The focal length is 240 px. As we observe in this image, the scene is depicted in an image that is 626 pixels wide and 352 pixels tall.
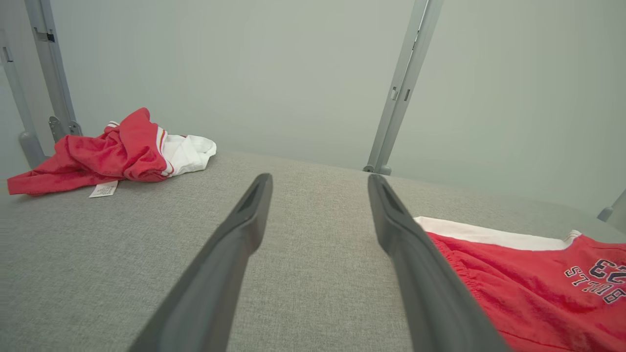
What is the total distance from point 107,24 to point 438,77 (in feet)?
2.841

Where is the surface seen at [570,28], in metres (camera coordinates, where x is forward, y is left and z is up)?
(0.597, -0.695, 0.383)

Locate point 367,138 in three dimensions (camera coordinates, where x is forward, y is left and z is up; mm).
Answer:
(723, -164, 92)

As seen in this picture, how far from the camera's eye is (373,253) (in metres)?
0.285

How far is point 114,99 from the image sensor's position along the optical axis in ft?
2.076

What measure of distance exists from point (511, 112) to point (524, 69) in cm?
12.4

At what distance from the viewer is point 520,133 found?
73.6cm

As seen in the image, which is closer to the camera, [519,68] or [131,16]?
[131,16]

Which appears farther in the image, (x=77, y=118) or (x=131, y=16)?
(x=77, y=118)

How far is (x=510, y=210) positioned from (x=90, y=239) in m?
0.609

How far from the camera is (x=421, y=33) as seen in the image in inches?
24.20

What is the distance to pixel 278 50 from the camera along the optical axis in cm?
60.7

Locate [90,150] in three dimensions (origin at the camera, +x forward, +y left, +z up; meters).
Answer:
(0.296, 0.287, 0.024)

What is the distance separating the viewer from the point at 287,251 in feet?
0.848

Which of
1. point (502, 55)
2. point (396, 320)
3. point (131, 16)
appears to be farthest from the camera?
point (502, 55)

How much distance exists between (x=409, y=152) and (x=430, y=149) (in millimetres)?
67

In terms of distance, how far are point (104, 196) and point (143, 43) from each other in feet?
1.620

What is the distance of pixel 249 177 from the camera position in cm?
36.7

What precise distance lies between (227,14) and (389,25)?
401 millimetres

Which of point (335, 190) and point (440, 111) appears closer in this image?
point (335, 190)

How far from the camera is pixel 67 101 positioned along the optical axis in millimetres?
621

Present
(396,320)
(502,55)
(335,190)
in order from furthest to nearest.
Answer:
1. (502,55)
2. (335,190)
3. (396,320)

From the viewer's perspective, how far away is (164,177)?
31.6 centimetres
